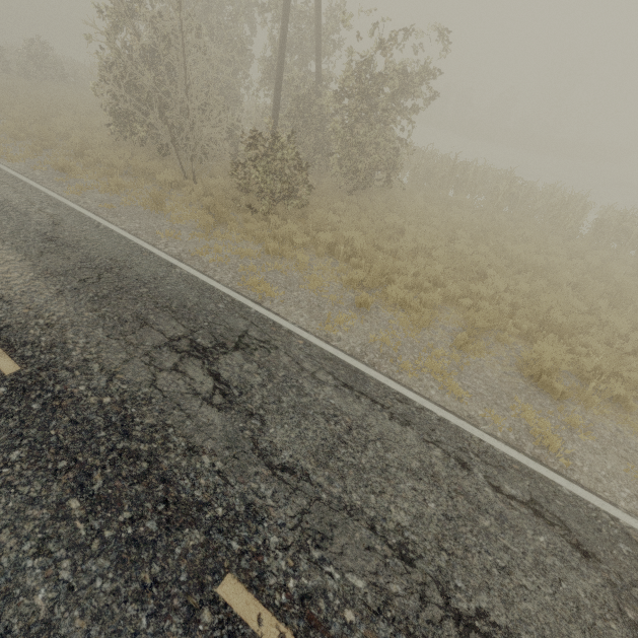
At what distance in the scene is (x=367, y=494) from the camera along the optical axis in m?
4.06

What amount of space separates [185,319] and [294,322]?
2.12 meters

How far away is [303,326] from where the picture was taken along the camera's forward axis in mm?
6735

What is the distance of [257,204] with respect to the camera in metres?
11.3

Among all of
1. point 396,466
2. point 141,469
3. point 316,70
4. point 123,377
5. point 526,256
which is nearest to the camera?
point 141,469

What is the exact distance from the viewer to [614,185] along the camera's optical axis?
28.5 m

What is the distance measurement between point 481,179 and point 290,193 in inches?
470

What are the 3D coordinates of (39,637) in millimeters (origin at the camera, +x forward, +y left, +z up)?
(2720, 2341, -2662)

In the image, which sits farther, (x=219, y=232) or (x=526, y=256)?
(x=526, y=256)

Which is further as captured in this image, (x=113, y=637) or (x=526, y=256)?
(x=526, y=256)

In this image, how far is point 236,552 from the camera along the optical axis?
337 cm

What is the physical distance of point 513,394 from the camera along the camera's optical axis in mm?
6201

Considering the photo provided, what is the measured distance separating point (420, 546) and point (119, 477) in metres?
3.54

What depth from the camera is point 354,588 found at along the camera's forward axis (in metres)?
3.29

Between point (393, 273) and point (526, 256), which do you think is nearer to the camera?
point (393, 273)

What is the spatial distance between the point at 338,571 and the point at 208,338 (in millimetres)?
3949

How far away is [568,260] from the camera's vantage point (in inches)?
480

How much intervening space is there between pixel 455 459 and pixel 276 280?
538 cm

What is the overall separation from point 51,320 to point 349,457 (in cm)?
539

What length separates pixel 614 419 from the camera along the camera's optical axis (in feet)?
20.0

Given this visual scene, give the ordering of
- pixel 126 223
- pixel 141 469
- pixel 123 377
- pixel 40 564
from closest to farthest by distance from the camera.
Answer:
pixel 40 564 → pixel 141 469 → pixel 123 377 → pixel 126 223

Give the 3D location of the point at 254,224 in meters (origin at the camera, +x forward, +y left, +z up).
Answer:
(10.15, 2.04, 2.95)
